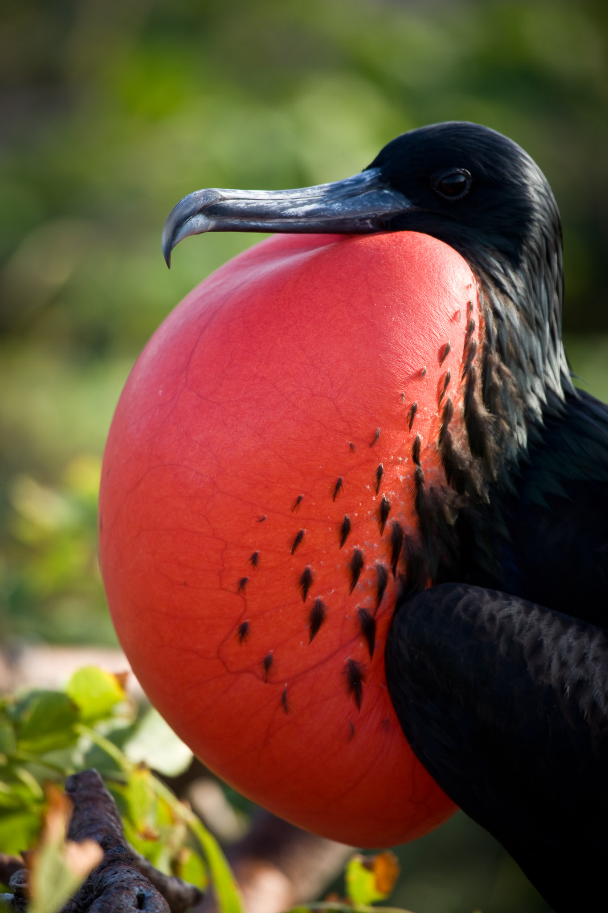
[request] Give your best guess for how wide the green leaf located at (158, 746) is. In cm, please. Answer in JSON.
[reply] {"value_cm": 2.8}
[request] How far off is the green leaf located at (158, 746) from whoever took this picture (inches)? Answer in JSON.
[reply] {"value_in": 24.9}
